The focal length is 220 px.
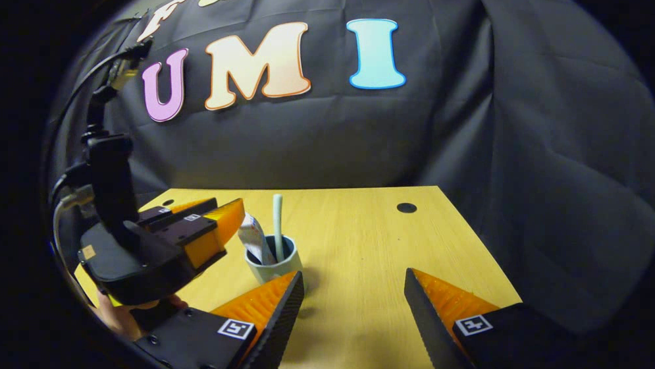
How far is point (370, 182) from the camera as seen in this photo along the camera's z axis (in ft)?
2.244

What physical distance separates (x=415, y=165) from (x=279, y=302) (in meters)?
0.651

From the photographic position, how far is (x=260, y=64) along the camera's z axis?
20.73 inches

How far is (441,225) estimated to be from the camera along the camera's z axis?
430 mm

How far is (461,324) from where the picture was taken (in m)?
0.056

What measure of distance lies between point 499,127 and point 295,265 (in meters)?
0.785

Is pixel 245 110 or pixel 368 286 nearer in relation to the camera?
pixel 368 286

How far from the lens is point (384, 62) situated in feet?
1.683

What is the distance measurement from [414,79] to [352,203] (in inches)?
18.28

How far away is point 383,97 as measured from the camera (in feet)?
1.829

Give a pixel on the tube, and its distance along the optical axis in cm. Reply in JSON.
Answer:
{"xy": [256, 240], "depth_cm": 24.2}

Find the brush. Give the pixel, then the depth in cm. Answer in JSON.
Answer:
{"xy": [277, 218], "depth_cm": 28.4}

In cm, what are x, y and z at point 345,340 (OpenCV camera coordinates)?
(1.4, 23.2, 20.3)

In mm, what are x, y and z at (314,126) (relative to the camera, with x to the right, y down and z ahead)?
(-43, -197, 610)

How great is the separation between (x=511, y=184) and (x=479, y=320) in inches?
29.20

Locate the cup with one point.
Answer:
(274, 264)

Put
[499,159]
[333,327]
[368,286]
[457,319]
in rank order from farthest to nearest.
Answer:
[499,159] → [368,286] → [333,327] → [457,319]

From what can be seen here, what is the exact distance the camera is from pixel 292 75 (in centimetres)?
54.5

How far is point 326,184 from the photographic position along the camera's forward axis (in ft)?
2.282

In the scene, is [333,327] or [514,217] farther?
[514,217]
